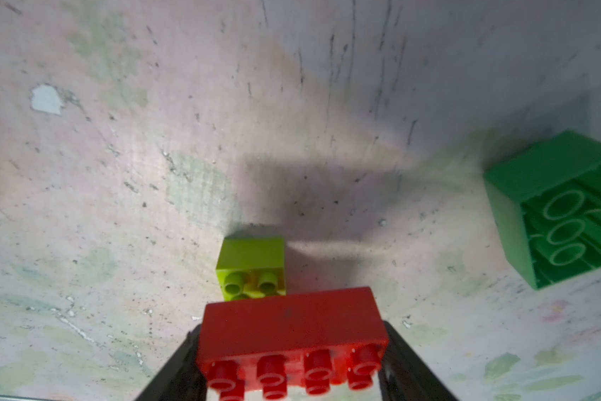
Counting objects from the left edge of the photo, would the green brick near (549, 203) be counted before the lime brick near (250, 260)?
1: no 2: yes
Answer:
1
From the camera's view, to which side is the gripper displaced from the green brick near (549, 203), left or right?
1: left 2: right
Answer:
1
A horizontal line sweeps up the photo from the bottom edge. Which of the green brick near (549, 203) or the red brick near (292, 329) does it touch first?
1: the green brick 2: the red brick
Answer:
2
